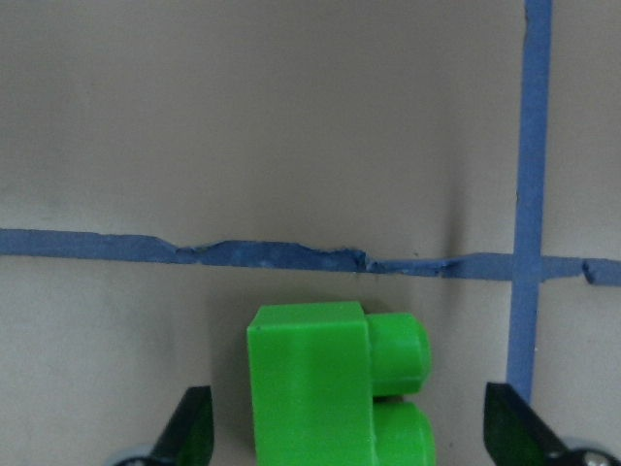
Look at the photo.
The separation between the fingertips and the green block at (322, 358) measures 2.9 cm.
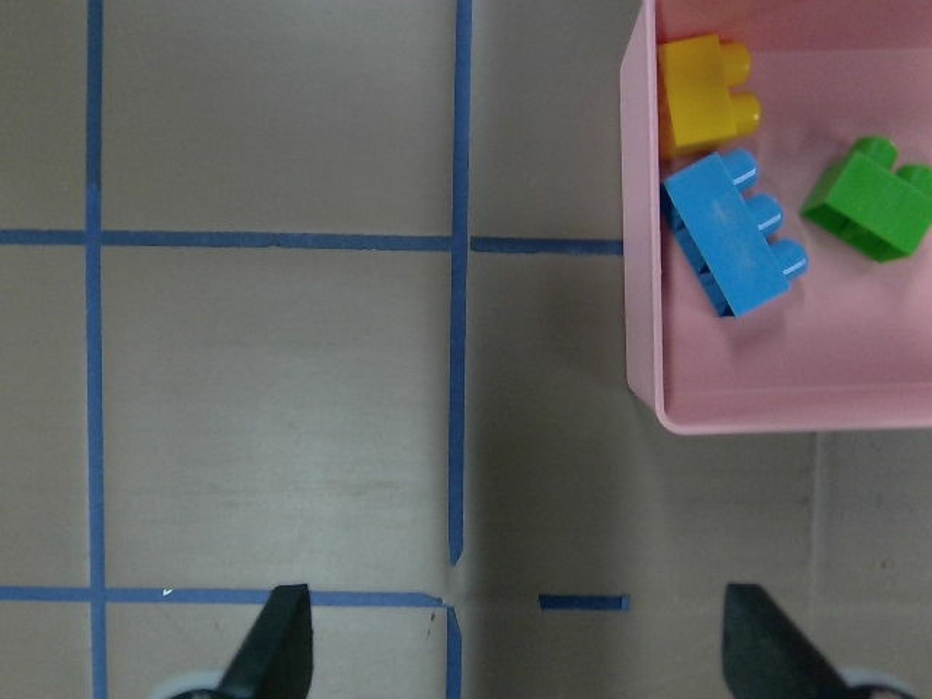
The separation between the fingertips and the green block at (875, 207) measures 36.8 cm.
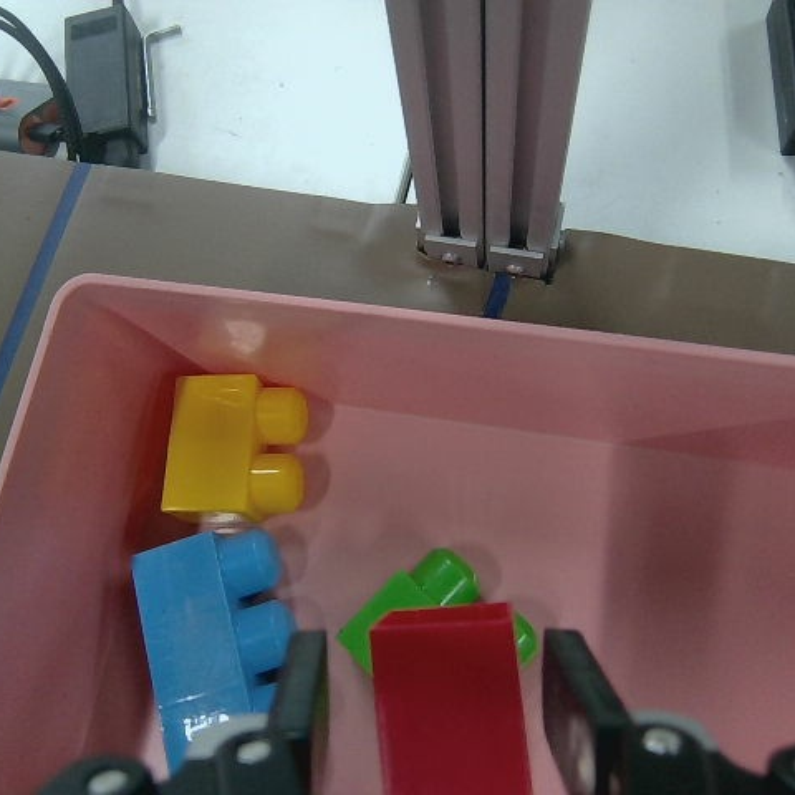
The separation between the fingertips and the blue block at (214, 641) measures 18.2 cm.
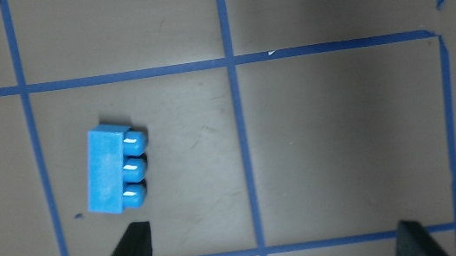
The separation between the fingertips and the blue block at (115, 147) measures 32.0 cm.
